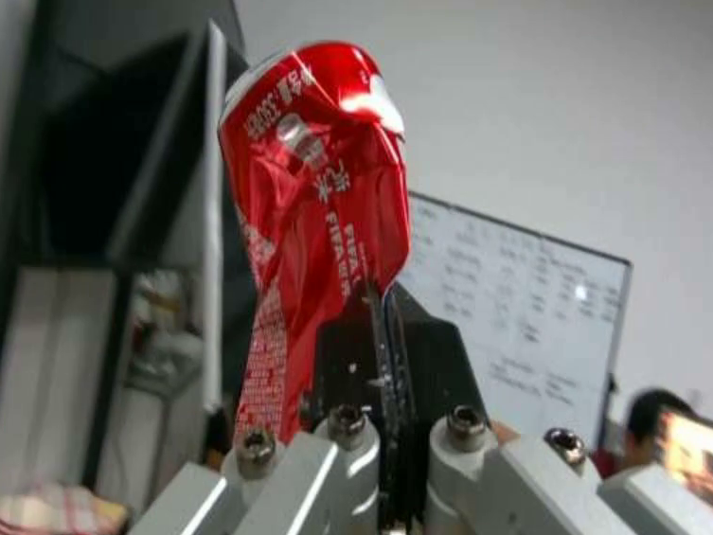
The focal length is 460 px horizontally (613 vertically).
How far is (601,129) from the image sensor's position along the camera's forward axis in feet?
8.064

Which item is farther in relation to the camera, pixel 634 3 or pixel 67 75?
pixel 634 3

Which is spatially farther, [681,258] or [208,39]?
[681,258]

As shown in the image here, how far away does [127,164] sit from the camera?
0.851m

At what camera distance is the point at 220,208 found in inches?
41.99

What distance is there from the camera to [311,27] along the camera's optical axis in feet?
8.042

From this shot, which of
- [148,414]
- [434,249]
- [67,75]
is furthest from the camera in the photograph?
[434,249]

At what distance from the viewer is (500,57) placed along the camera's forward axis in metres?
2.450

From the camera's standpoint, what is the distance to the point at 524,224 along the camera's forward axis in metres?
2.445

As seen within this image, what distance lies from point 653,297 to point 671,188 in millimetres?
437

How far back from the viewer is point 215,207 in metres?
1.056

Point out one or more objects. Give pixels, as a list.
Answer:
- can [316,205]

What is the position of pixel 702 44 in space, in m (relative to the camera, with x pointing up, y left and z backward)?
(0.874, -1.808, -2.496)

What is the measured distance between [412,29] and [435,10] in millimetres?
140

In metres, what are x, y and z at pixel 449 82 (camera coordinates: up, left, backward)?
(0.720, -0.477, -2.442)

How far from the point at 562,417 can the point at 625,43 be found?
4.957 feet

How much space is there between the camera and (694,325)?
8.039 feet

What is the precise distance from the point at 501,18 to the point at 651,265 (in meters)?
1.249
